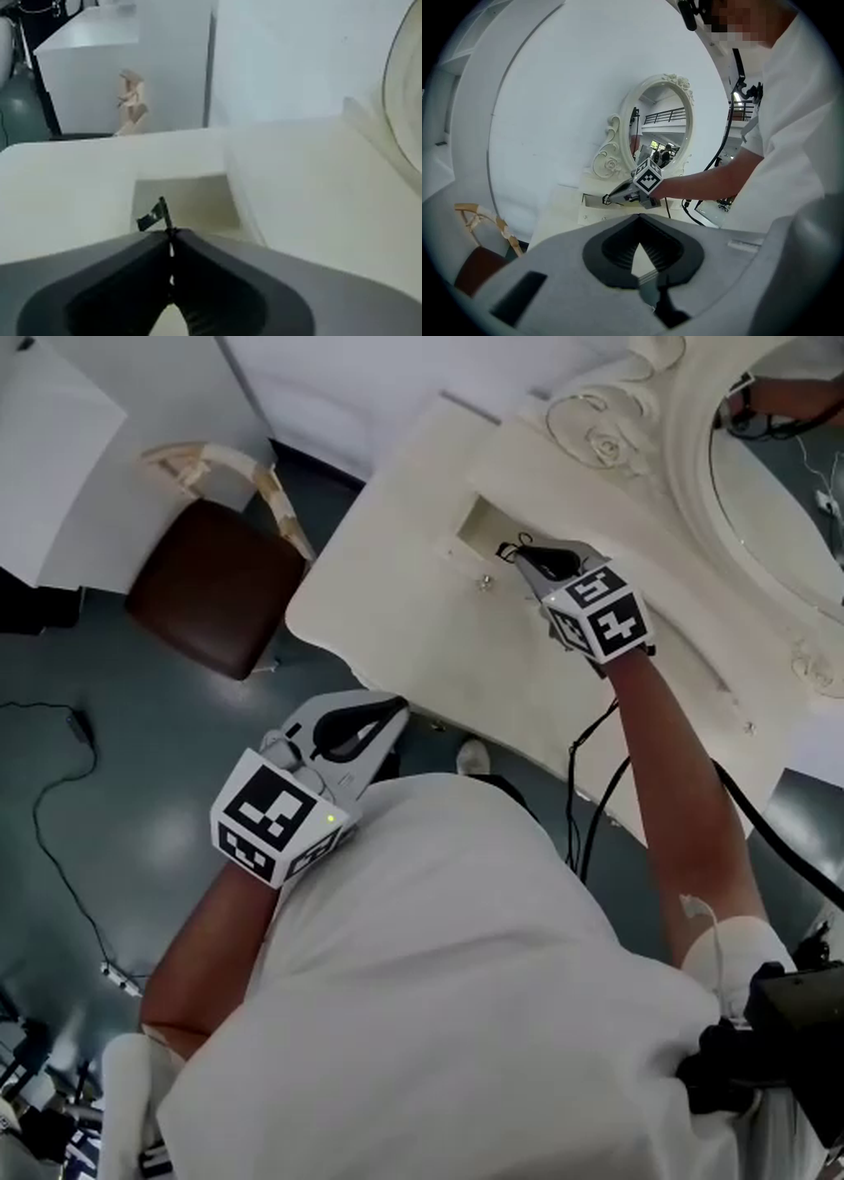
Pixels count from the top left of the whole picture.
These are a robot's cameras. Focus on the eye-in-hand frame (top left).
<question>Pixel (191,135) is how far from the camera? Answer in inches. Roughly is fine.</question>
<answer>14 inches</answer>
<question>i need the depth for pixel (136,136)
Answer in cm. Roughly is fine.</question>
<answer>33 centimeters</answer>
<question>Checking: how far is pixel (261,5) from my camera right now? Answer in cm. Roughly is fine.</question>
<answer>42 centimeters</answer>
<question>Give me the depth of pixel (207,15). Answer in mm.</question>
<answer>679 millimeters</answer>
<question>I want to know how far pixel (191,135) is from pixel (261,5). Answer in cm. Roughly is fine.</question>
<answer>32 centimeters</answer>
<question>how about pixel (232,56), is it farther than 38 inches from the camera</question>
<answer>Nope</answer>
